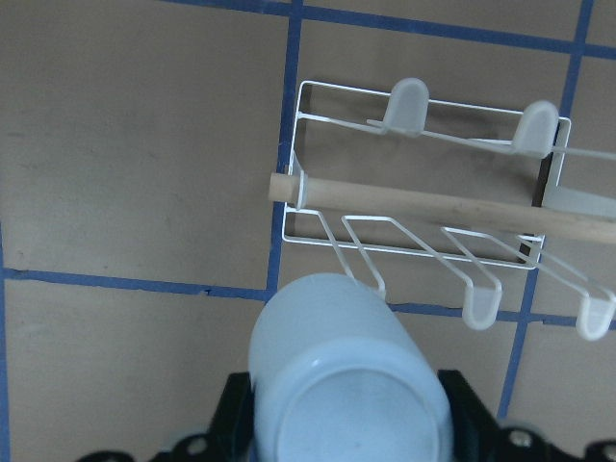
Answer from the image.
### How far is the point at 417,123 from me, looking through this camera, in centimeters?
roughly 22.6 centimeters

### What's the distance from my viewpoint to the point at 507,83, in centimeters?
roughly 37.4 centimeters

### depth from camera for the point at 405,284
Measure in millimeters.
roughly 410 millimeters

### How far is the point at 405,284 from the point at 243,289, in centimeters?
roughly 14.8 centimeters

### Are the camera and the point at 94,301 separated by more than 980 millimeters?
no

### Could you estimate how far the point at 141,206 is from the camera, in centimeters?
roughly 38.3 centimeters

